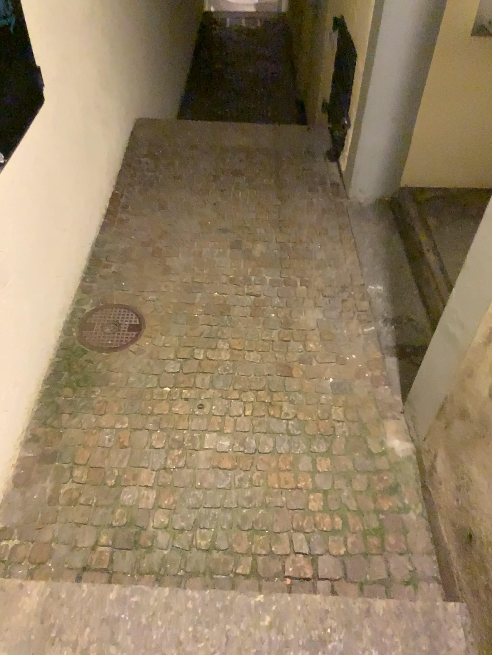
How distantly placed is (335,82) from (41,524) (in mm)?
2946

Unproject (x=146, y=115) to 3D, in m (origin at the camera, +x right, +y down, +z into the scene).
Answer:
(-0.76, -1.58, 4.16)

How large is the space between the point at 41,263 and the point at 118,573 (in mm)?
1139

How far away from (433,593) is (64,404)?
56.2 inches

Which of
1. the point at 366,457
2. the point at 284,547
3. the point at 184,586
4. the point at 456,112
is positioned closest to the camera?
the point at 184,586

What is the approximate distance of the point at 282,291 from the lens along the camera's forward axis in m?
2.57

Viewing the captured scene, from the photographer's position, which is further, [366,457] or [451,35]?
[451,35]

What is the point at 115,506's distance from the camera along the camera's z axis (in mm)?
1812

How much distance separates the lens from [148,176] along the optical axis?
3.27 m

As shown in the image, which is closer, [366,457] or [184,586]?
[184,586]

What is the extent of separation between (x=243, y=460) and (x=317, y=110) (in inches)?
99.4

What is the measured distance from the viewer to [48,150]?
82.0 inches

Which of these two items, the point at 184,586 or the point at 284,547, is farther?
the point at 284,547

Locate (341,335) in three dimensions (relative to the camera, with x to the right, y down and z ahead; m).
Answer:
(0.42, 0.06, 2.38)

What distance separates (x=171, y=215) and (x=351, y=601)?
2.15 metres

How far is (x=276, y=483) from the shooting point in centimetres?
188

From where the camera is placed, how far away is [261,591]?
1.49m

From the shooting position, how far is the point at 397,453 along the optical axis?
1.95m

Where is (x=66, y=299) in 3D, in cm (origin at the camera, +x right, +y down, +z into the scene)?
(-78, -9, 238)

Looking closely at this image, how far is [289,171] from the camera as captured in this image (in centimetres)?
335

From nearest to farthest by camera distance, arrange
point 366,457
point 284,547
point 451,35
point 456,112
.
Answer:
point 284,547 → point 366,457 → point 451,35 → point 456,112

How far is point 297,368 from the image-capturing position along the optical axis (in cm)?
224

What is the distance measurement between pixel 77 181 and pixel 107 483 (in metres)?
1.36
